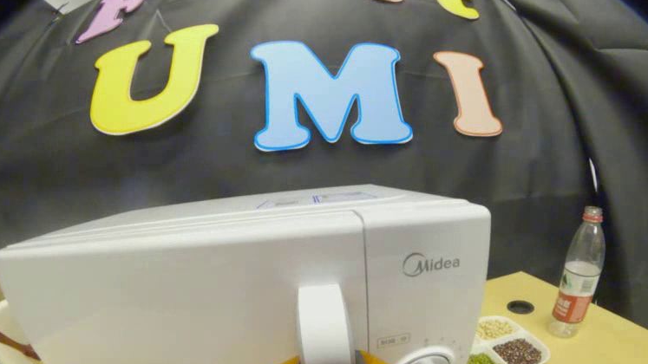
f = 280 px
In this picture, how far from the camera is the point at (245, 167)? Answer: approx. 62.5 centimetres
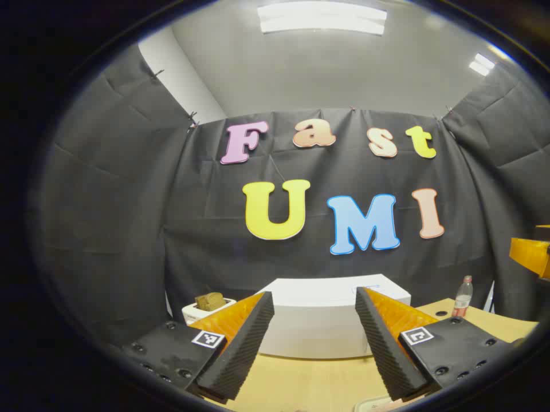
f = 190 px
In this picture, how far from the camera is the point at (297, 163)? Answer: approx. 101.9 centimetres
